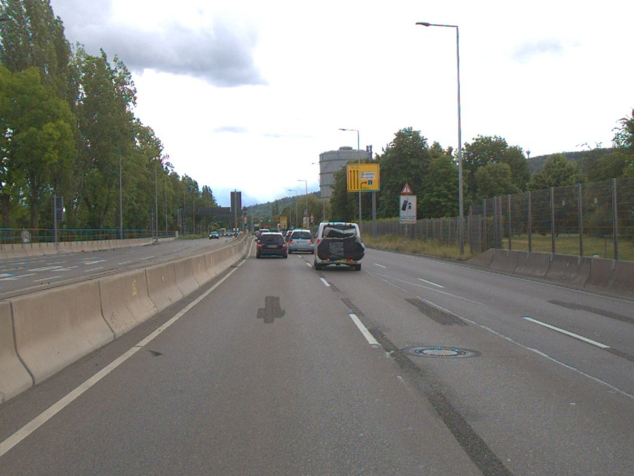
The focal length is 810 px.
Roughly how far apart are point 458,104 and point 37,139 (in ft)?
96.1

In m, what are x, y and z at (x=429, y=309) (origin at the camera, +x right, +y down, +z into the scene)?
(2.30, 1.40, 16.59)

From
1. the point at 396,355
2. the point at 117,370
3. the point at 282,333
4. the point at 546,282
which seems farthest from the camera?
the point at 546,282

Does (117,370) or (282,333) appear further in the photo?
(282,333)

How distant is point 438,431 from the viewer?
6383 millimetres

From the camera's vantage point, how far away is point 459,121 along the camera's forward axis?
3977 cm

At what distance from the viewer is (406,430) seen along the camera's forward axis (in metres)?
6.41

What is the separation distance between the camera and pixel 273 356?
10.1 m

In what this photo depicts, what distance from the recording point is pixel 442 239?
5113cm

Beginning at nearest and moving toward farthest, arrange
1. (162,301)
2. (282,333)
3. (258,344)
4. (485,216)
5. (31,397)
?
(31,397), (258,344), (282,333), (162,301), (485,216)

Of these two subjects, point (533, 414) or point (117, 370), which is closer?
point (533, 414)

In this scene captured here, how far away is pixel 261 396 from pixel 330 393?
67cm

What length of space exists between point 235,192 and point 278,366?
45477mm

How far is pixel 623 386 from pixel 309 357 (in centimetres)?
365

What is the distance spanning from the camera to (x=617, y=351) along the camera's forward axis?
1087 cm

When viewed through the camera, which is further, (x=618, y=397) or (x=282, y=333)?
(x=282, y=333)

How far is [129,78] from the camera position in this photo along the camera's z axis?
78181 mm

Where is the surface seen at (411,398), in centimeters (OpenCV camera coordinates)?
(89, 144, 763)

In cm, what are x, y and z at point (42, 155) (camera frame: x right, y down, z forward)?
(-1880, -540, 5504)

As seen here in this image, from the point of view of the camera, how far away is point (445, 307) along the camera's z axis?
17.2 meters

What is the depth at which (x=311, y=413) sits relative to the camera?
23.0 ft

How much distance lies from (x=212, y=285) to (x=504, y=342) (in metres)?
12.8

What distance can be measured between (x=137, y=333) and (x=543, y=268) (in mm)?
18673
